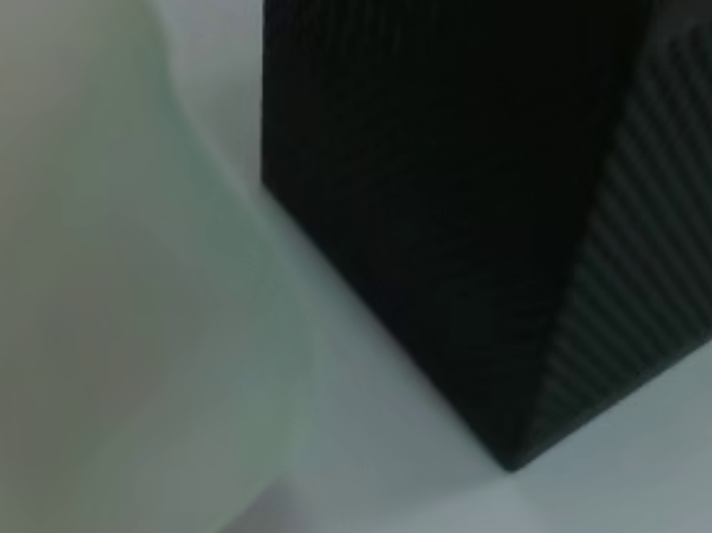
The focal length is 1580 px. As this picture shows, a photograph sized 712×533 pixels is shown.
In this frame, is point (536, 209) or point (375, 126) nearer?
point (536, 209)

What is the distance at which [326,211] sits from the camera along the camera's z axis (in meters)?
0.265

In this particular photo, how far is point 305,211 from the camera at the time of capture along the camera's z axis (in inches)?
10.73

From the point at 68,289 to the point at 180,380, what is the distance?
0.038m

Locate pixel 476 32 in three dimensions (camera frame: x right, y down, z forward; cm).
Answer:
(1.5, -2.9, 19.7)

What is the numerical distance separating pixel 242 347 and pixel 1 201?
0.064 meters

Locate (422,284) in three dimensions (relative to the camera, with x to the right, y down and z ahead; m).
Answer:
(0.010, 0.003, 0.247)

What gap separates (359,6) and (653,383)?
89 mm

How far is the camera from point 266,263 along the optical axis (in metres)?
0.214

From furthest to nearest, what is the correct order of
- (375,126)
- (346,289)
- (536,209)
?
(346,289)
(375,126)
(536,209)

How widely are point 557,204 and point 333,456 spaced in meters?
0.073

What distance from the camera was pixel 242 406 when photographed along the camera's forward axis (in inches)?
8.14

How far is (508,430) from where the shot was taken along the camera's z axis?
9.76 inches

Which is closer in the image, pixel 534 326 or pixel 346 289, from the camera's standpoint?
pixel 534 326

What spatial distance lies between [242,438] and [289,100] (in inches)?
2.74

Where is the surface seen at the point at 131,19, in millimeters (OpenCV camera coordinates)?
(-34, -37, 238)

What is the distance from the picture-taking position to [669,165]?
200 mm

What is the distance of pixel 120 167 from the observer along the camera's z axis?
24.2 centimetres

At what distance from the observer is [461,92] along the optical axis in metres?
0.208

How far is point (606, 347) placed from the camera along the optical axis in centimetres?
23.9

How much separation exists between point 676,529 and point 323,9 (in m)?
0.100

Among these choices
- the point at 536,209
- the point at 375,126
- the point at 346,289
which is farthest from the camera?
the point at 346,289

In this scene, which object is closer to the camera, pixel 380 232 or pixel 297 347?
pixel 297 347
